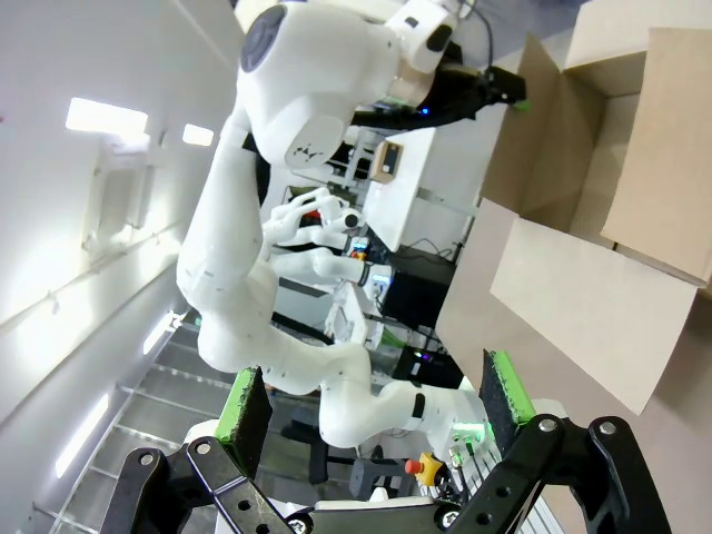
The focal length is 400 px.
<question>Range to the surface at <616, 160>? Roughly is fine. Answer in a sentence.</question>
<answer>The estimated depth of the surface at <616, 160> from the camera is 492 mm.</answer>
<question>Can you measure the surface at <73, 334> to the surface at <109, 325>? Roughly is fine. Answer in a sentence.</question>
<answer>Between the surface at <73, 334> and the surface at <109, 325>, the distance is 634 mm.</answer>
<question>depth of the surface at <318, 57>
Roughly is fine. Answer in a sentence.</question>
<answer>Relative to the camera, the surface at <318, 57> sits at a depth of 311 mm.</answer>
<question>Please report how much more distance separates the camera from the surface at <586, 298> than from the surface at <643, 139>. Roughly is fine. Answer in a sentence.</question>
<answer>Measured from the camera, the surface at <586, 298> sits behind the surface at <643, 139> by 89 mm.</answer>
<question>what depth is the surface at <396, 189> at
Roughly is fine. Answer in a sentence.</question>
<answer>From the viewpoint of this photo, the surface at <396, 189> is 1916 mm away.</answer>
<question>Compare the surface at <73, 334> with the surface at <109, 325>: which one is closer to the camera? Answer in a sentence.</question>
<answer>Of the surface at <73, 334> and the surface at <109, 325>, nearest the camera position is the surface at <73, 334>.</answer>
